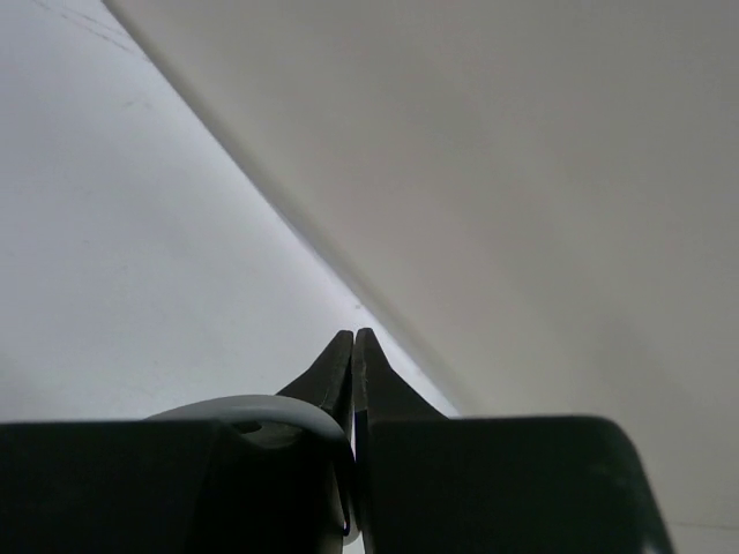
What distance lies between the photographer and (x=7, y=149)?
46.8 centimetres

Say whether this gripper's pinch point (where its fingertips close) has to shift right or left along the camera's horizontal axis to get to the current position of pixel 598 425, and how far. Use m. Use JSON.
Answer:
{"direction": "right", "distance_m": 0.022}

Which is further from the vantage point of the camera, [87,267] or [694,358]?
[87,267]

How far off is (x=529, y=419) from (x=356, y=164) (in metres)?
0.502

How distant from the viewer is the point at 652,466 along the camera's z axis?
21.16 inches

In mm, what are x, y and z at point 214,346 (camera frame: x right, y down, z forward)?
(-177, 75, 513)

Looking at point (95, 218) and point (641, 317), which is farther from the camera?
point (95, 218)

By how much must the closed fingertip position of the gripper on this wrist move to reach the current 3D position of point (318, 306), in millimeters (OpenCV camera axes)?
(-65, 15, 451)

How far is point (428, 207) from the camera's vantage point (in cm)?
49.3

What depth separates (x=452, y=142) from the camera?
1.419ft

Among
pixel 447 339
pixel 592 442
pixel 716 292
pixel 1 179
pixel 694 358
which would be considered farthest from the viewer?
pixel 447 339

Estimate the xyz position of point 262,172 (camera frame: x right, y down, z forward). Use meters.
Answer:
(-0.147, -0.145, 0.614)

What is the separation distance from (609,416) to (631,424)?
23 mm

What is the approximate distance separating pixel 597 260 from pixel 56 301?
524mm

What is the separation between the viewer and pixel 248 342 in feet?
1.756

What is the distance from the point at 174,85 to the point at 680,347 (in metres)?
0.658

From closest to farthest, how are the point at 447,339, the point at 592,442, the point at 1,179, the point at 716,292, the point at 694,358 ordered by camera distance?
the point at 592,442 < the point at 716,292 < the point at 694,358 < the point at 1,179 < the point at 447,339

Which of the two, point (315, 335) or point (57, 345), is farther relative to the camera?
point (315, 335)

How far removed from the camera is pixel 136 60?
1.898 feet

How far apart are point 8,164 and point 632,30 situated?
57.6 cm

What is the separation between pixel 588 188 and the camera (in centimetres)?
38.7

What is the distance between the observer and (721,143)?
31.7 cm

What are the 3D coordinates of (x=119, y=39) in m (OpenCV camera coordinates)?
(-0.322, -0.307, 0.575)

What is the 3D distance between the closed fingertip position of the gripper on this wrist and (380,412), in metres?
0.068

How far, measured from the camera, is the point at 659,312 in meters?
0.417

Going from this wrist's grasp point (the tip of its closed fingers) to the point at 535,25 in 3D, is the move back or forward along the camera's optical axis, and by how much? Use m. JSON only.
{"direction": "forward", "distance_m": 0.188}

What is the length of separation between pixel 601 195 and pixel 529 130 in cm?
8.2
